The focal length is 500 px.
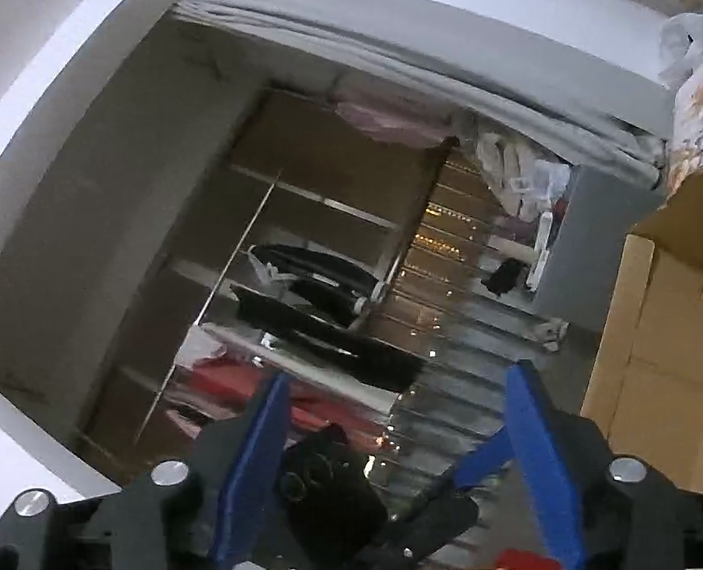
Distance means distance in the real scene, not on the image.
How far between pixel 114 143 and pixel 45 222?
2.006 feet

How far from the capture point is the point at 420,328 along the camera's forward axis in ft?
9.099

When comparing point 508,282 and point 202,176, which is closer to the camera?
point 508,282

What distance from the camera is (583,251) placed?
5.156ft

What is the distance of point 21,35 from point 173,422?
7.077 feet

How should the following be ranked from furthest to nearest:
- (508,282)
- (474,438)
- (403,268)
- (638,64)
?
(403,268) > (474,438) > (508,282) > (638,64)

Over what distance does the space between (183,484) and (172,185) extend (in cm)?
313.4

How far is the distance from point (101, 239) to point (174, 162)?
68.2cm

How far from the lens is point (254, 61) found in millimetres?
2958

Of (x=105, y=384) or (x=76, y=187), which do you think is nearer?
(x=76, y=187)

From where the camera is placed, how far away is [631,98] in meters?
1.622

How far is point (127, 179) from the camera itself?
271.8 centimetres

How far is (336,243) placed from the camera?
2988mm

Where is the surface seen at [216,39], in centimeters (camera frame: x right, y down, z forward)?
(-88.0, -152.7, 278.4)

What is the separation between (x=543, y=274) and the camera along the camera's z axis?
160.2cm

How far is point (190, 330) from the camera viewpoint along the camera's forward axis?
269.6 centimetres

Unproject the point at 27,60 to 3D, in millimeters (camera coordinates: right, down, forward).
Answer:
(-1442, -940, 1661)

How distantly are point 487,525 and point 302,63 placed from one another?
9.418 feet

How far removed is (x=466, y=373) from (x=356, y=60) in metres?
1.735

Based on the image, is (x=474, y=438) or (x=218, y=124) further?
(x=218, y=124)

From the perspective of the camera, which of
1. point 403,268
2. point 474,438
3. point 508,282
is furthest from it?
point 403,268

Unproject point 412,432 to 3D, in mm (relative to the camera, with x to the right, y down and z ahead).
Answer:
(322, 813, 2628)

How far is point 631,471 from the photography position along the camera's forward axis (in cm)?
7.1
